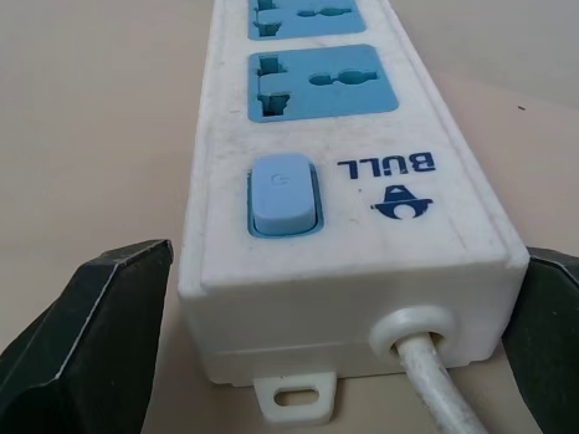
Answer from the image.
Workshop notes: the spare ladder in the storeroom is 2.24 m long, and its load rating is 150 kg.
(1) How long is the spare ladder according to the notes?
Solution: The spare ladder is 2.24 m long.
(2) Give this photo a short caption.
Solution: White and blue power strip between gripper fingers
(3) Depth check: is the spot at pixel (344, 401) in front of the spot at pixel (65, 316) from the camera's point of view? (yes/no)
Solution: No
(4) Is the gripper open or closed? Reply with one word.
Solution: Open
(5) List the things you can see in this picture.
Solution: power strip, cord, two dark gripper fingers, plain surface
